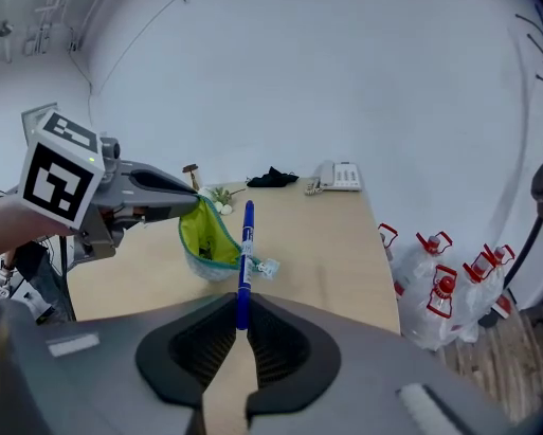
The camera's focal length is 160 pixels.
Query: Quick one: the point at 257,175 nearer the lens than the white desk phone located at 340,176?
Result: No.
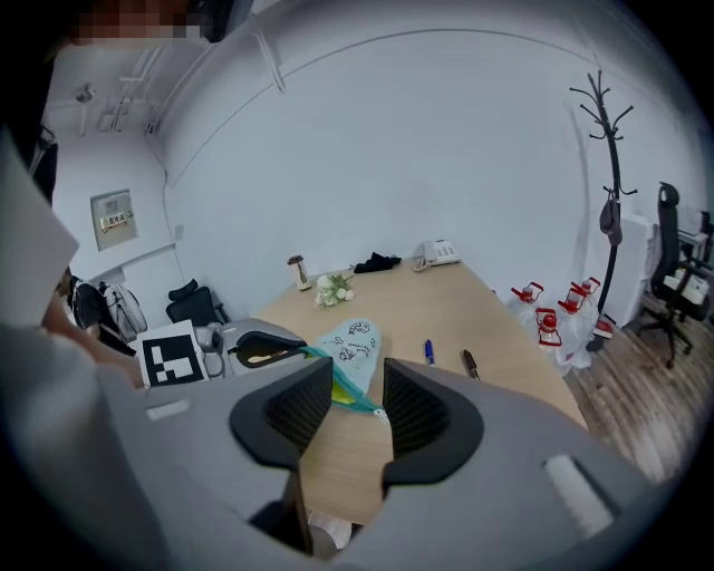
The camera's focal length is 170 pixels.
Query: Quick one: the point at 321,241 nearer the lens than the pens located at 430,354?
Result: No.
